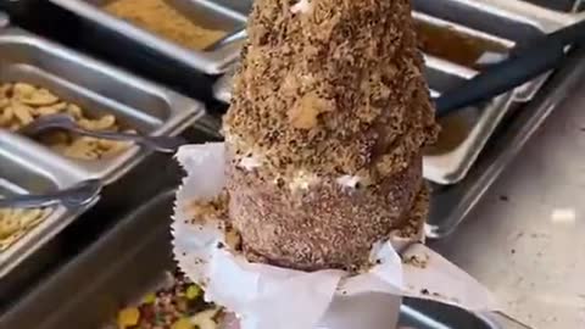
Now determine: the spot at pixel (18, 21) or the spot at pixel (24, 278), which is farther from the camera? Of the spot at pixel (18, 21) and the spot at pixel (24, 278), the one farther from the camera is the spot at pixel (18, 21).
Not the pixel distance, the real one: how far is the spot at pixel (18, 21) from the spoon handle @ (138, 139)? The 3D distance between the spot at pixel (18, 21) and the spoon handle @ (138, 139) comes to 0.3 m.
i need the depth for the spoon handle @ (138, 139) The camera sees the spoon handle @ (138, 139) at a depth of 1.6 m.
